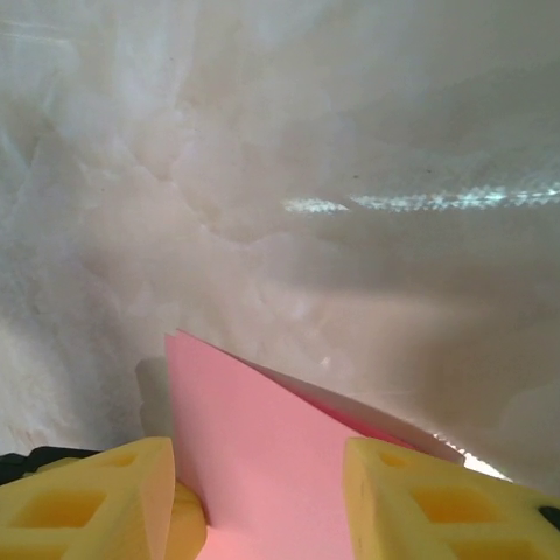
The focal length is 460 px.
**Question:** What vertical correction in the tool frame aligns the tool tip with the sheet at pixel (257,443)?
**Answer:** down: 2.9 cm

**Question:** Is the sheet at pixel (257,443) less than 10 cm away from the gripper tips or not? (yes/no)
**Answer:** yes

